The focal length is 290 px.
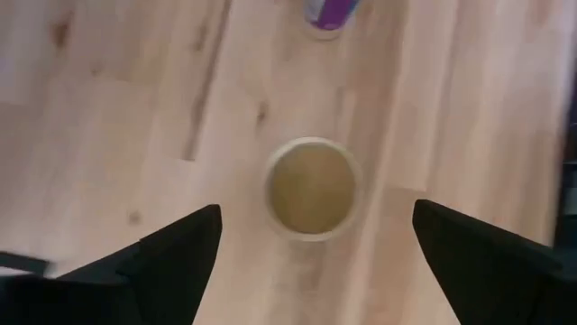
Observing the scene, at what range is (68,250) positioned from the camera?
24.7 cm

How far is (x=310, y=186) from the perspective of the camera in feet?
0.533

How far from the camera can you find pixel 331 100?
279mm

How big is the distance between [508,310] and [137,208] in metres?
0.264

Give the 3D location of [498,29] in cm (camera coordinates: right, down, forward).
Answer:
(21.8, -14.3, 30.3)

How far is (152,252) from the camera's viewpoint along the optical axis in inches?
2.66

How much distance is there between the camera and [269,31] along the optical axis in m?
0.276

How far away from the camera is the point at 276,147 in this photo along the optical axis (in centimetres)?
27.1

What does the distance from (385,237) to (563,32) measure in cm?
29.5

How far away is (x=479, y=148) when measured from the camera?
294mm

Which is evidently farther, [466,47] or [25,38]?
[466,47]

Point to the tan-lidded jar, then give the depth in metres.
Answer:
(311, 188), 0.163 metres

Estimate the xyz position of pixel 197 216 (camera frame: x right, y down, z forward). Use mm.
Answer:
(-29, 16, 91)

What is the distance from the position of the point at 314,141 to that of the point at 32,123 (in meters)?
0.252

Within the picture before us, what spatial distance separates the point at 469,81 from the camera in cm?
29.6

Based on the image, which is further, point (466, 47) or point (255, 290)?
point (466, 47)

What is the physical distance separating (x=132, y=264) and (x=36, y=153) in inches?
10.36
